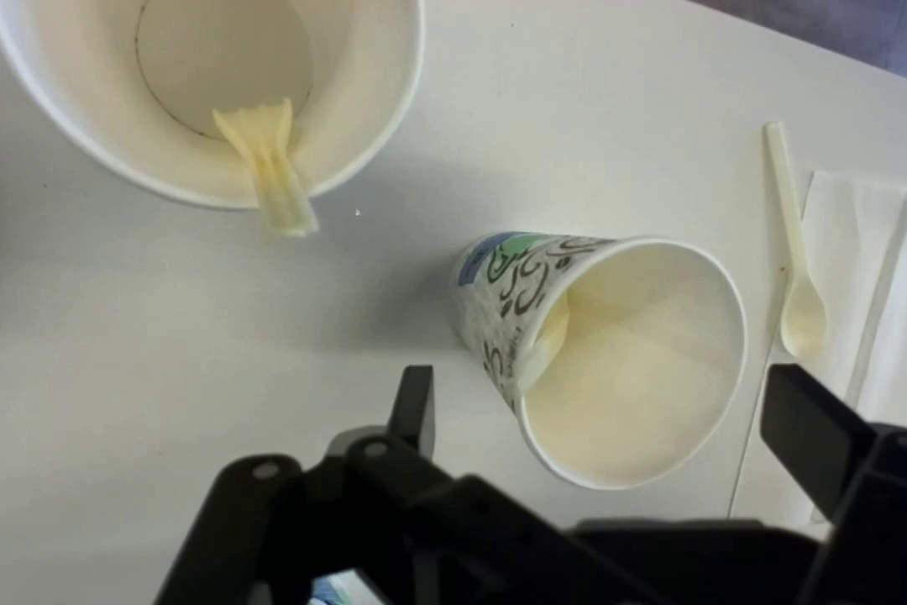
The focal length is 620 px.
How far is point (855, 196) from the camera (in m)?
0.369
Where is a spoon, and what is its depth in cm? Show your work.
Pixel: (802, 307)
Endpoints: (790, 164), (806, 359)
Apparent size = √((806 - 790)² + (359 - 164)²) = 196 px
Real size ≈ 12.1 cm
Depth = focal length · real size / apparent size = 620 · 12.1 / 196 = 38.3 cm
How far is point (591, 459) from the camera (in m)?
0.211
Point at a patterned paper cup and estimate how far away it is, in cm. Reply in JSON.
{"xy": [622, 406], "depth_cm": 23.7}
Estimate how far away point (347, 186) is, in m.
0.262
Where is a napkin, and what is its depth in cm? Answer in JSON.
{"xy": [888, 232], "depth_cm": 38.8}
